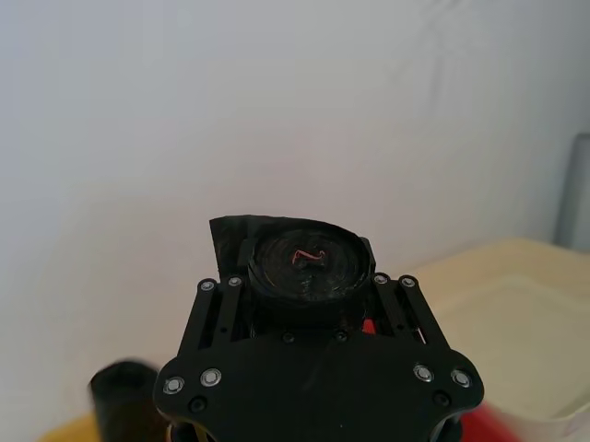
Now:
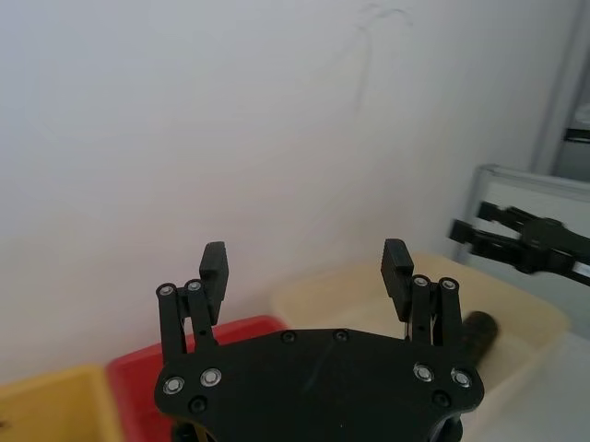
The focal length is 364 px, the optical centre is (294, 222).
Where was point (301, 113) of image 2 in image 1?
[368, 122]
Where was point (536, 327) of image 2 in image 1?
out of view
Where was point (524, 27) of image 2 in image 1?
out of view
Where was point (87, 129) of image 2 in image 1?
[185, 176]
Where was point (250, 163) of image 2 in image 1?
[325, 178]
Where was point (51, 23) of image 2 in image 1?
[148, 96]
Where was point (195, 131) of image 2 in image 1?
[273, 159]
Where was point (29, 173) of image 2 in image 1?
[147, 222]
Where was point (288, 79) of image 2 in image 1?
[351, 93]
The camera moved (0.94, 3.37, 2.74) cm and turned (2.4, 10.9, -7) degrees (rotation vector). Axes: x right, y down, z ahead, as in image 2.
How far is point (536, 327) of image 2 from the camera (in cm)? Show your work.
Same point in image 1: out of view, so can't triangulate
Depth by eye ≈ 50.4 cm
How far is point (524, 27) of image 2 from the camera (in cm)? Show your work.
Same point in image 1: out of view, so can't triangulate
Depth by eye ≈ 65.9 cm
